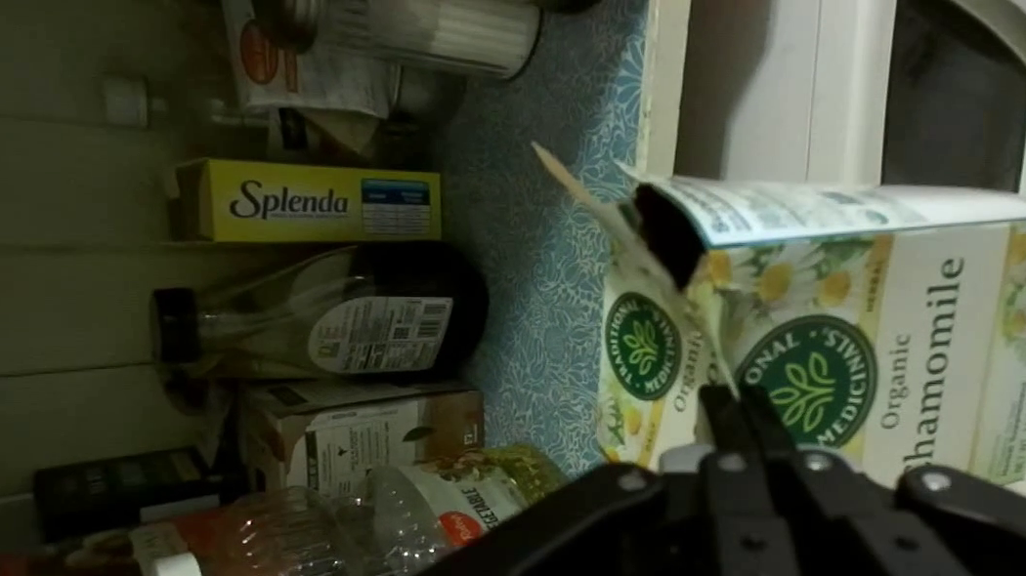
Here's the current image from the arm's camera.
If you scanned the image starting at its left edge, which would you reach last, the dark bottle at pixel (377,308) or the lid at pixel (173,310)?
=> the dark bottle
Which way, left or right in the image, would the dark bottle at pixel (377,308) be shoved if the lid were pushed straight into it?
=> right
